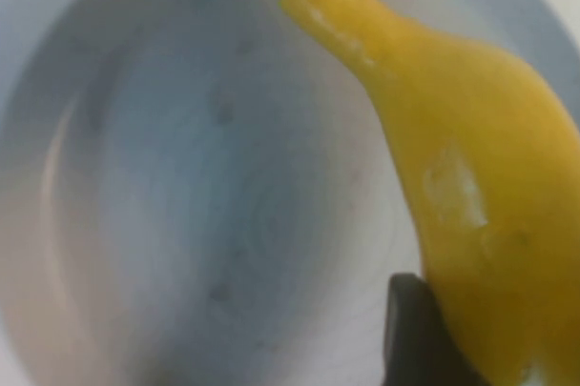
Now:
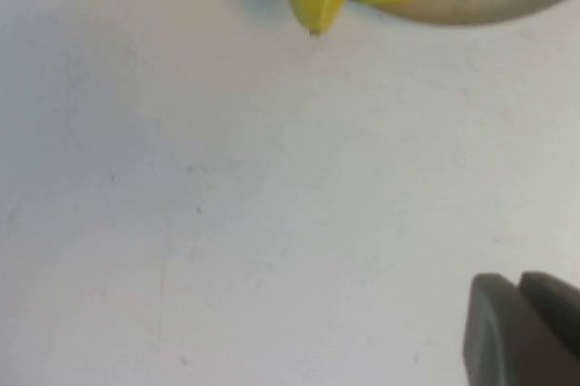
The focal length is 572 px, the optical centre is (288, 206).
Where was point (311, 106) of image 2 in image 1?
out of view
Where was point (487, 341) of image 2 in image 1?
on the gripper
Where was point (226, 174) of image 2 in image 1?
out of view
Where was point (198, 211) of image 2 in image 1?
out of view
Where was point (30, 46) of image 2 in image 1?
out of view
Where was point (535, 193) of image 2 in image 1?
out of view
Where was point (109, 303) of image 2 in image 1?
out of view
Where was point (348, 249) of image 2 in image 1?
out of view
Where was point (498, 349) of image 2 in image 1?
on the gripper
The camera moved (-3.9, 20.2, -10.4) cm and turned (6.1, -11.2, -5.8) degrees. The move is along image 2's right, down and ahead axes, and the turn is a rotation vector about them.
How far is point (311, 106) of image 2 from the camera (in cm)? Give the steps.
Match in image 1: out of view, so can't triangulate
Depth by eye: about 33.0 cm
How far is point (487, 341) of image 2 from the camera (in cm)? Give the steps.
Match in image 1: it moves with the camera, so can't triangulate
Depth by eye: about 10.6 cm
